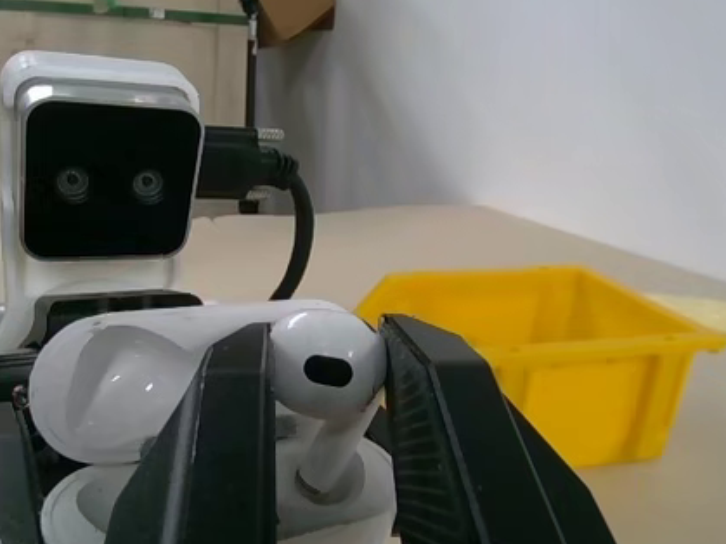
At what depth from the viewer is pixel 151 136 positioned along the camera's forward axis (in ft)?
0.514

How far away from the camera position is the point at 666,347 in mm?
346

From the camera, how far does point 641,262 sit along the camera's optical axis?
780 millimetres

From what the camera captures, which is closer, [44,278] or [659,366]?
[44,278]

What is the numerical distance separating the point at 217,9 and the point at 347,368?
1.133m

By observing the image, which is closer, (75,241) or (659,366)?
(75,241)

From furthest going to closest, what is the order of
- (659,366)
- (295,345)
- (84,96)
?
(659,366), (84,96), (295,345)

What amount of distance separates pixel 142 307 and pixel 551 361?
21.1cm

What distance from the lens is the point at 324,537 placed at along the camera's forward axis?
0.324 feet

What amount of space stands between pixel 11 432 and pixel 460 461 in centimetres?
8.6

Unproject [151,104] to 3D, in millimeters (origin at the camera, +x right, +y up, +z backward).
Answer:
(-49, 38, -154)

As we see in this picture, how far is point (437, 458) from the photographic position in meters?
0.070

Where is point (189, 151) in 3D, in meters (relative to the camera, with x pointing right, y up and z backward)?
(-0.042, 0.029, -0.163)

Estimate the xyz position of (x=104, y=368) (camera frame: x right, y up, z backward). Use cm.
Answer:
(-4.1, -1.5, -10.5)

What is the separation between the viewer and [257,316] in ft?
0.358

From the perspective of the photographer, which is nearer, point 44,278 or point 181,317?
point 181,317

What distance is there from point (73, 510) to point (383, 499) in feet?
0.153

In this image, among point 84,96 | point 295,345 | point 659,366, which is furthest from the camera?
point 659,366

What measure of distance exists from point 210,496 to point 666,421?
0.372 m

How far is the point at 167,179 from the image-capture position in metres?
0.164

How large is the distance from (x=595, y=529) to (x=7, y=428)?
0.099 m

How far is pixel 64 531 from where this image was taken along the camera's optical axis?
90 mm

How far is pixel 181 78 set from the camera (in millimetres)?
164
